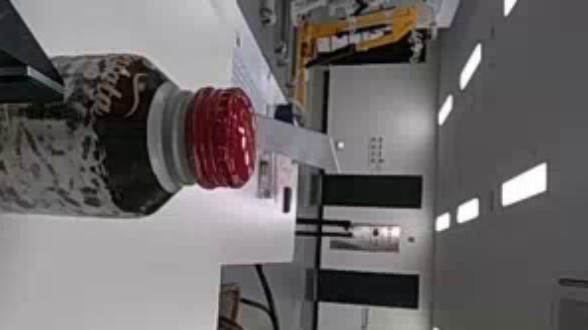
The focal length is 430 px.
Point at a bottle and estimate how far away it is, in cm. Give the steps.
Location: (94, 156)
Edges: (81, 56), (81, 215)
Apparent size = 215 - 56 = 159 px
True size ≈ 5.9 cm
Depth = focal length * true size / apparent size = 430 * 5.9 / 159 = 16.0 cm
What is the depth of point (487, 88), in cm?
549.0
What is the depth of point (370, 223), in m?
8.262
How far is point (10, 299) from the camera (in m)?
0.222
